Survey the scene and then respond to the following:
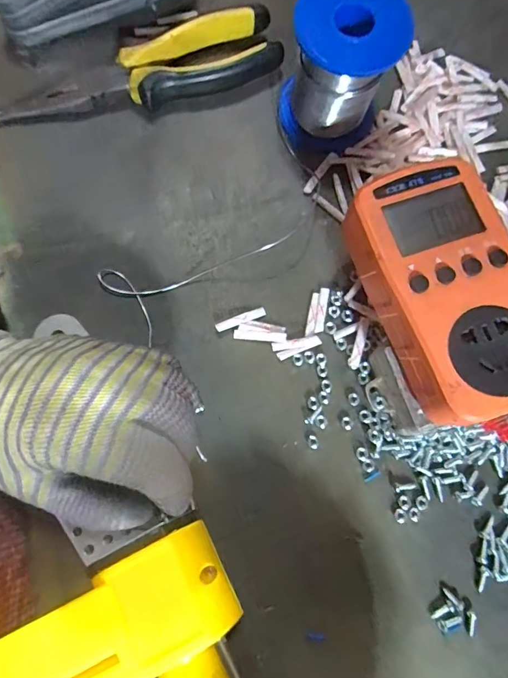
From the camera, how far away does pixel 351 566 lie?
0.231 m

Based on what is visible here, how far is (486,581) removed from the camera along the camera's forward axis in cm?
23.3

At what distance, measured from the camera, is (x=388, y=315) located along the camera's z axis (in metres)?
0.211

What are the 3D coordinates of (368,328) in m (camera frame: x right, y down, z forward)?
(0.068, -0.006, 0.256)

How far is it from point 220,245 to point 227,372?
0.081m

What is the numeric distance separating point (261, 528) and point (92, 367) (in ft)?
0.444

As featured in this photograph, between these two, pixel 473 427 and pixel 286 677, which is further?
pixel 473 427

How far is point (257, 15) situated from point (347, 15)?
8.0 centimetres

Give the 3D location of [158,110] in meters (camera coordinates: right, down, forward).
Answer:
(-0.063, -0.149, 0.279)

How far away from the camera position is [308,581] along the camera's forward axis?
22.8cm

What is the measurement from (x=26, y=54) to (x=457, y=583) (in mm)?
429

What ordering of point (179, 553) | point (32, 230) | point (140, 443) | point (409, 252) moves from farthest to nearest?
point (32, 230)
point (409, 252)
point (179, 553)
point (140, 443)

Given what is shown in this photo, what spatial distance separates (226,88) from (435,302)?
199mm

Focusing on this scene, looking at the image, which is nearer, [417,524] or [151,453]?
[151,453]

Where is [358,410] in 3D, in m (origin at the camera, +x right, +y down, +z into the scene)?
(0.061, 0.042, 0.248)

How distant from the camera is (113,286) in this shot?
0.255 metres

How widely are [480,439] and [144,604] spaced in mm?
198

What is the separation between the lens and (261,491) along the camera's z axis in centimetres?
23.9

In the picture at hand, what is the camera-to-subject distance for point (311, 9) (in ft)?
0.745

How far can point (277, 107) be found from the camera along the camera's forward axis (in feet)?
0.929

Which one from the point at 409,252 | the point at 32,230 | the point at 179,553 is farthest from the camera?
the point at 32,230

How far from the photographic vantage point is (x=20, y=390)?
163mm
